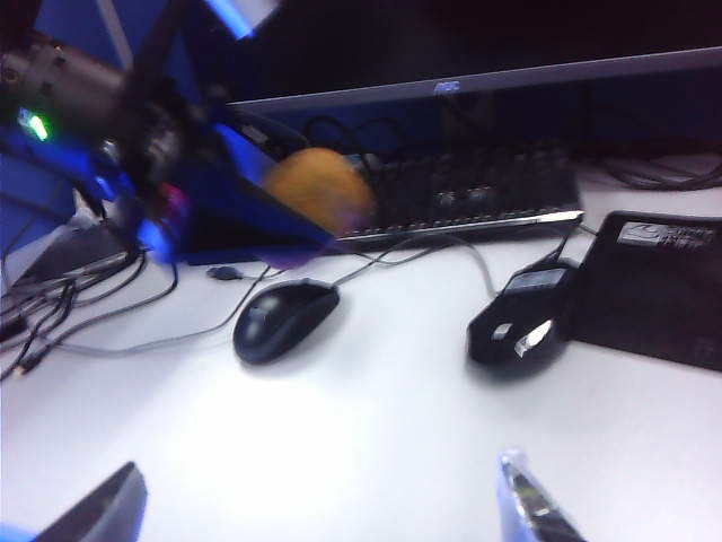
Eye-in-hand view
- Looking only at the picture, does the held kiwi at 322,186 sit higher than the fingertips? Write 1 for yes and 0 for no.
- 1
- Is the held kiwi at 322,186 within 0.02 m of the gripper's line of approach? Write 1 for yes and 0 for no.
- 0
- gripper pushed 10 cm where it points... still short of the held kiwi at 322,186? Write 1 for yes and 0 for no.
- 1
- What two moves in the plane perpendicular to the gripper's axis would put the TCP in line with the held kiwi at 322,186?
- 0.020 m left; 0.025 m down
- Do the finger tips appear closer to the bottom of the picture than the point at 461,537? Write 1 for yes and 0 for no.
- 0
